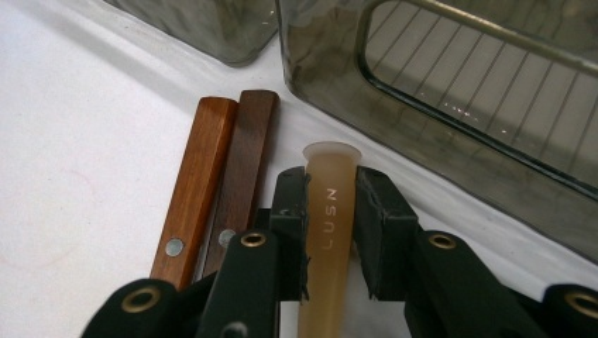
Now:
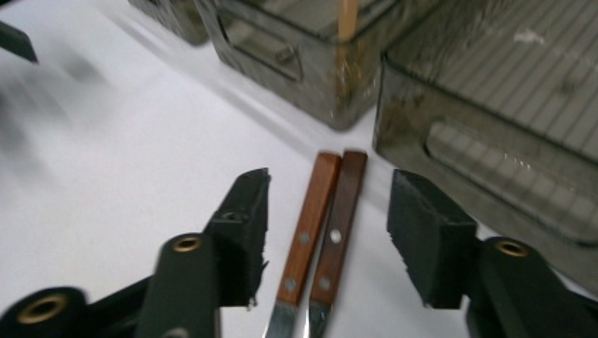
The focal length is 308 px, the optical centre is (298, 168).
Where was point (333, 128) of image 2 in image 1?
[229, 63]
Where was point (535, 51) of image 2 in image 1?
out of view
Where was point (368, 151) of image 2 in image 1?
[280, 92]
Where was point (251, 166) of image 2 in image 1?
[97, 134]
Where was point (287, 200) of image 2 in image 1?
[154, 184]
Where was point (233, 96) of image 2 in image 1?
[69, 24]
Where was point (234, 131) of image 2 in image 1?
[70, 80]
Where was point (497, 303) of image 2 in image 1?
on the gripper
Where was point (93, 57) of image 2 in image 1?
out of view
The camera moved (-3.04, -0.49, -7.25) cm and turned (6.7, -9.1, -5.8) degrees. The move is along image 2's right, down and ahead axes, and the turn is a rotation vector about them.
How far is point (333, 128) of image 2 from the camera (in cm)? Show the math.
In image 1: (229, 63)
Lens distortion: small
With the camera's turn undone = (229, 63) rotated by (-6.7, 9.1, 5.8) degrees = (289, 100)
Shift in x = 289 - 333 = -44 px
Pixels from centre = 289 - 298 = -9 px
Depth = (focal length * move right - pixels from centre * move ahead) / shift = (308 * (-3.04) - (-9) * (-7.25)) / (-44) = (-936.32 - 65.25) / (-44) = -1001.57 / (-44) = 22.8 cm
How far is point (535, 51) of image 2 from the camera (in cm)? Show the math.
In image 1: out of view, so can't triangulate
Estimated depth ≈ 23.3 cm
